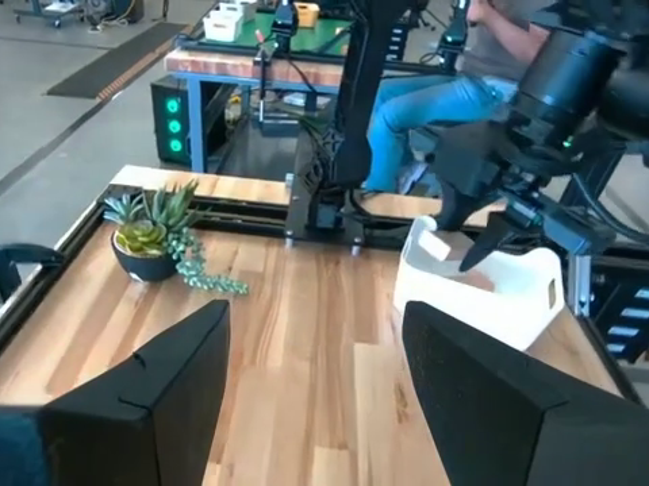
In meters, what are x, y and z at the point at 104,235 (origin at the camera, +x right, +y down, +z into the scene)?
(-0.352, -0.012, 0.670)

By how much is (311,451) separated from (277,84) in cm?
146.1

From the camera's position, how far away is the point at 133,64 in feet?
13.58

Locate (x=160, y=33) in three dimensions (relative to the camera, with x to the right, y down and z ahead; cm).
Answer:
(-191.7, -245.4, 494.3)

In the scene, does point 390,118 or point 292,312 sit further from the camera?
point 390,118

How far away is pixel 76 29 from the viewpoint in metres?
4.90

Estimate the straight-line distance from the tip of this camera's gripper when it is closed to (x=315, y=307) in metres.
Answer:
0.50

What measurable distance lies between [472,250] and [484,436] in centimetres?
35.3

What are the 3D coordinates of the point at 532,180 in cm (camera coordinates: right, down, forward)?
(16.4, -5.0, 36.4)

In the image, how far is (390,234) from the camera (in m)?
0.74

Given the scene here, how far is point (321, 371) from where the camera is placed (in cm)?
51.7

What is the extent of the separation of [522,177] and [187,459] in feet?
1.15

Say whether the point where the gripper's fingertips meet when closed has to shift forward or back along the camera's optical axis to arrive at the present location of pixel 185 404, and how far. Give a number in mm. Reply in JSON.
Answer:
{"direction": "back", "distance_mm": 41}

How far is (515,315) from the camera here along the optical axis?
21.33 inches

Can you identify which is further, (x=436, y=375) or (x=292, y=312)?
(x=292, y=312)

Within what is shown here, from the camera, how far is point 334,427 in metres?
0.46

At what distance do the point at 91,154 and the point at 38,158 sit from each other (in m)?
0.30

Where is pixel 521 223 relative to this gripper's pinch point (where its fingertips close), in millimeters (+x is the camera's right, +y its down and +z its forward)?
(155, -36, 252)

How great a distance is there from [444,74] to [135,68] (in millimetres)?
3403

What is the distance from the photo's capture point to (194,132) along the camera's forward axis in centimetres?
171.9

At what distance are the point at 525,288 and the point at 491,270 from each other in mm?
48

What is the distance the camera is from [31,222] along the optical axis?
2.02 m

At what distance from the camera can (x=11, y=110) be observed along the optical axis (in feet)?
9.99

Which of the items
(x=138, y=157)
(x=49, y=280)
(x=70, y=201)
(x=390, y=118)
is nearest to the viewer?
(x=49, y=280)

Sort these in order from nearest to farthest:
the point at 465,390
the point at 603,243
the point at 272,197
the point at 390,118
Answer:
the point at 465,390, the point at 603,243, the point at 272,197, the point at 390,118

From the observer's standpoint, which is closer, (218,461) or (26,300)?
(218,461)

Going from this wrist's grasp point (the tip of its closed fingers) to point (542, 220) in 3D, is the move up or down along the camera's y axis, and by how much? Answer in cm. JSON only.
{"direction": "up", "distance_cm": 3.7}
